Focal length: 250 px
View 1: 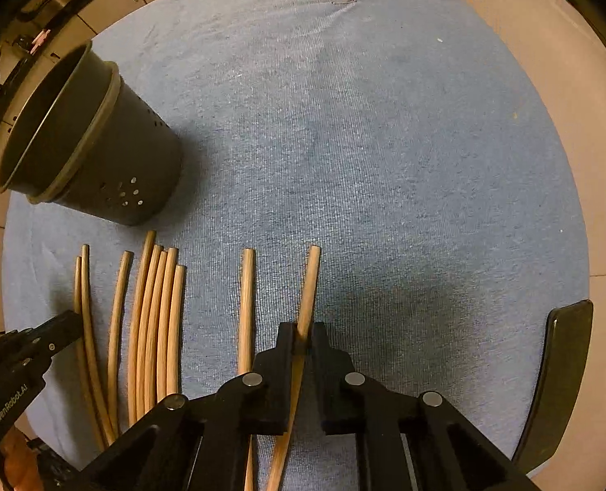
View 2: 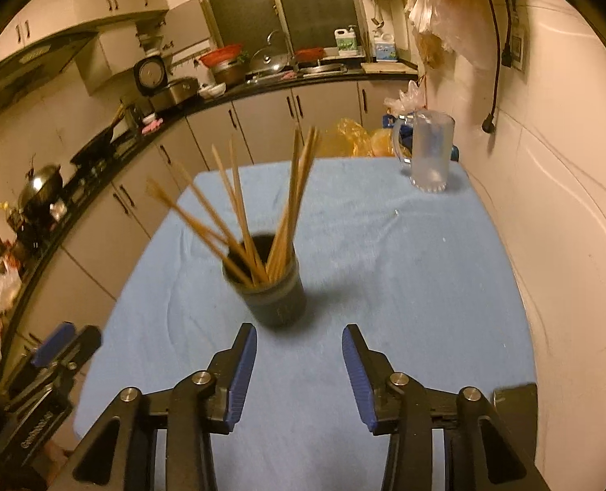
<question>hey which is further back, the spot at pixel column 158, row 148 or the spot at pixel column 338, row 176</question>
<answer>The spot at pixel column 158, row 148</answer>
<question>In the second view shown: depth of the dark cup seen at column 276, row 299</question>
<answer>26.2 cm</answer>
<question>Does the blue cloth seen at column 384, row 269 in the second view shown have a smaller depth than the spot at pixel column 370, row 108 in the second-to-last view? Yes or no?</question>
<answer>No</answer>
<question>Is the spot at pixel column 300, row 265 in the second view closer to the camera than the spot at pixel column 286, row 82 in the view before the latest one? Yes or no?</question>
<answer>No</answer>
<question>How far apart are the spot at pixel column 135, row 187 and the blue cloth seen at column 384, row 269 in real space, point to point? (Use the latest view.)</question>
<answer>122.1 cm</answer>
